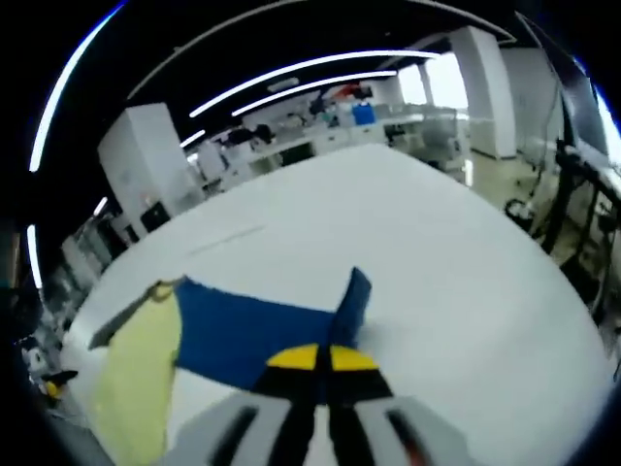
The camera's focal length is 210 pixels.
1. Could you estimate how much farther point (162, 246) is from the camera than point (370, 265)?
41.7 cm
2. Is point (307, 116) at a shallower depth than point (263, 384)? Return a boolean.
false
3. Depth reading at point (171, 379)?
17.6 cm
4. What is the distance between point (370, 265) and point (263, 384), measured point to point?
20.4 cm
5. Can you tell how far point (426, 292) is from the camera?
19.1 cm
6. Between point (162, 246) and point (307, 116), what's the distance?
597.7 cm
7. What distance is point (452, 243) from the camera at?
23.0 cm
